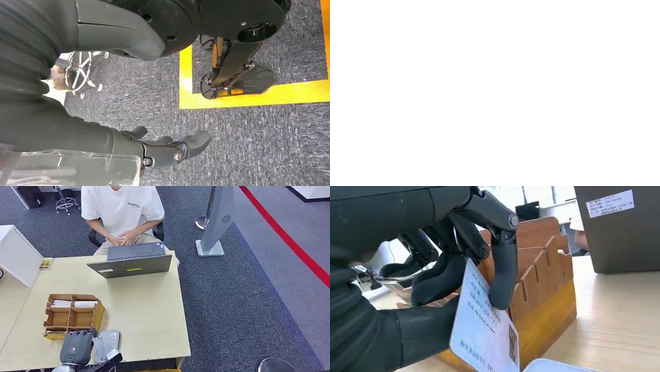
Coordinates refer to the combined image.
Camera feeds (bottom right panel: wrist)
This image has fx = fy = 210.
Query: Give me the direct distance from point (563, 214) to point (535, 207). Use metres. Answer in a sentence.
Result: Measured in 3D, the distance from point (563, 214) to point (535, 207) is 0.461 metres.
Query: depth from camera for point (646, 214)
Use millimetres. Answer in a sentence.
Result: Seen from the camera, point (646, 214) lies at a depth of 306 millimetres.
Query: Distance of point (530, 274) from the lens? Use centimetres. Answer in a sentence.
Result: The distance from the camera to point (530, 274) is 19.8 centimetres.
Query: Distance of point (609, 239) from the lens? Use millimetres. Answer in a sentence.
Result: The z-distance from the camera to point (609, 239) is 356 millimetres.
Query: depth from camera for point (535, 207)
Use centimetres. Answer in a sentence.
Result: The estimated depth of point (535, 207) from the camera is 326.7 centimetres.
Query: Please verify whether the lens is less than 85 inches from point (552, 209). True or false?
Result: false
